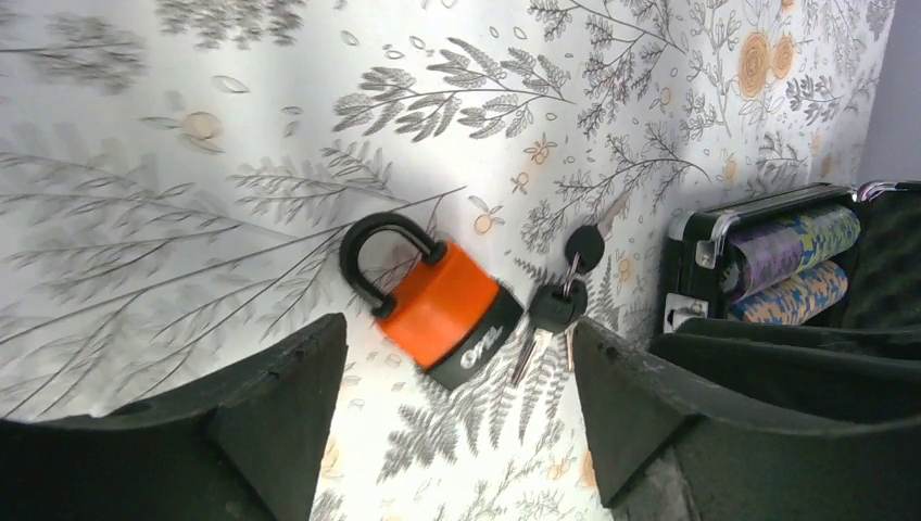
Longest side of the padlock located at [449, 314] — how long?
2.8 inches
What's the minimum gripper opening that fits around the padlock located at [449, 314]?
1.6 inches
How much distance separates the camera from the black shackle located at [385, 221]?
6.3 inches
